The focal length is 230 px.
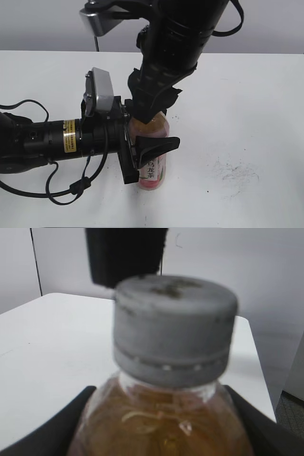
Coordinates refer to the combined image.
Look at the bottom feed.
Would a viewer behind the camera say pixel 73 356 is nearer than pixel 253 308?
Yes

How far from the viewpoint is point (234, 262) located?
1.920 feet

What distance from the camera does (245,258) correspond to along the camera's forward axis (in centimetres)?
57.4

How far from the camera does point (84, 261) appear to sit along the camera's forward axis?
25.47 inches

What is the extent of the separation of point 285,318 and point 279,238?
19.7cm

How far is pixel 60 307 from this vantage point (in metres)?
0.606

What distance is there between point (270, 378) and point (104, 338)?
0.515m

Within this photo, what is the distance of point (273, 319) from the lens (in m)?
0.618

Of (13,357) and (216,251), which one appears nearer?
(13,357)

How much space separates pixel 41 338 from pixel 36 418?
0.699 feet

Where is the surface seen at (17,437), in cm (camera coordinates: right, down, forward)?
(-14.5, 11.2, 25.5)

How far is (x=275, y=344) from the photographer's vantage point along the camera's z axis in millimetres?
648

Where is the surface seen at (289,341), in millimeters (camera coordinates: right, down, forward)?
(372, 19, 635)

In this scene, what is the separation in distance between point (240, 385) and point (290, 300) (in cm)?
35.4

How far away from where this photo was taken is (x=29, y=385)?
33.4 centimetres

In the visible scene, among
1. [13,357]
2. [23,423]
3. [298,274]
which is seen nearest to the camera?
[23,423]

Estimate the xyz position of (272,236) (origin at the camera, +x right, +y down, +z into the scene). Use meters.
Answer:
(0.276, -0.223, 0.539)

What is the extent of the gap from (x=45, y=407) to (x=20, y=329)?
0.847ft

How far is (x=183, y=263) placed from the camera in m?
0.620

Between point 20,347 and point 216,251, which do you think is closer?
point 20,347

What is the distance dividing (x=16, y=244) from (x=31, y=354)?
34.4 cm

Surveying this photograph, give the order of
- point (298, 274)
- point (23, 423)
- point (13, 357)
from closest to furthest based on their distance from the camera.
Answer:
point (23, 423) → point (13, 357) → point (298, 274)

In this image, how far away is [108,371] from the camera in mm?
371
